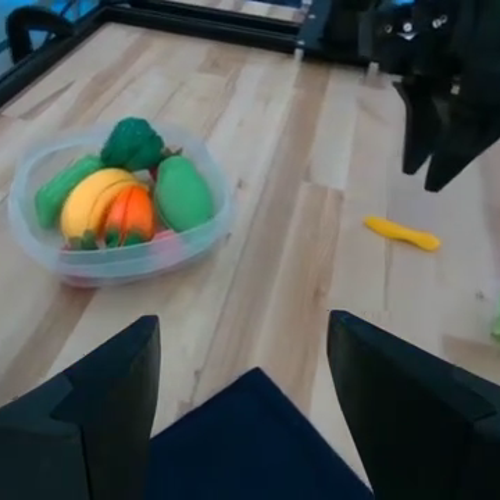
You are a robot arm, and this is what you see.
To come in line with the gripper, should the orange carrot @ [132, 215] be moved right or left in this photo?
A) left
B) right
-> B
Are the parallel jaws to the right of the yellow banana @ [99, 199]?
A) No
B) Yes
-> B
